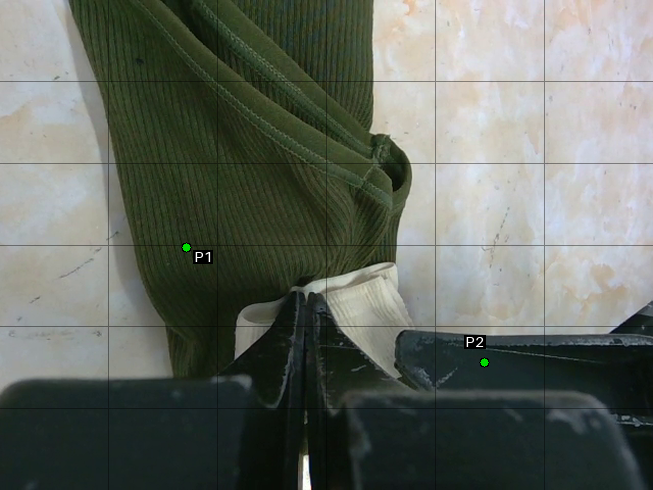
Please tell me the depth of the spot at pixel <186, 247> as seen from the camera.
around 13cm

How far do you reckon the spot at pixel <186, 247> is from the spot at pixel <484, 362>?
around 10cm

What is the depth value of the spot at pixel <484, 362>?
around 14cm

